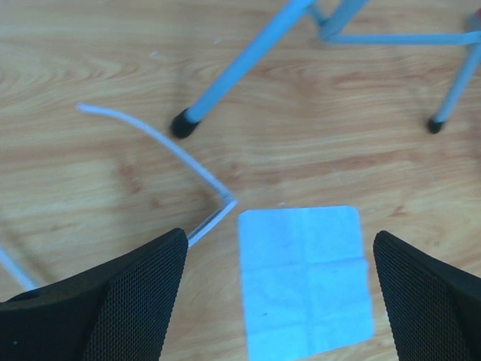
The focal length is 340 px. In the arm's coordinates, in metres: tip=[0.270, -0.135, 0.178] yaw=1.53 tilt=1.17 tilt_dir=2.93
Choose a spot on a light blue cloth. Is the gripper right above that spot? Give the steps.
Light blue cloth: pixel (304, 267)
Spot straight below the gripper: (206, 257)
Gap right in the image: about 0.095 m
Gap up in the image: about -0.004 m
Image right, in the arm's axes = (cos(yaw), sin(yaw)) = (cos(1.53), sin(1.53)) = (0.041, 0.999)
Image up, in the arm's axes = (-sin(yaw), cos(yaw)) = (-0.999, 0.041)
Move = gap right * image right + gap up * image up = 0.095 * (0.041, 0.999) + (-0.004) * (-0.999, 0.041) = (0.008, 0.095) m
New position = tip + move = (0.270, -0.135) + (0.008, 0.095) = (0.278, -0.040) m
Distance to move = sqrt(0.008^2 + 0.095^2) = 0.095 m
Lined up (within 0.02 m)? 0.095 >= 0.02, so no
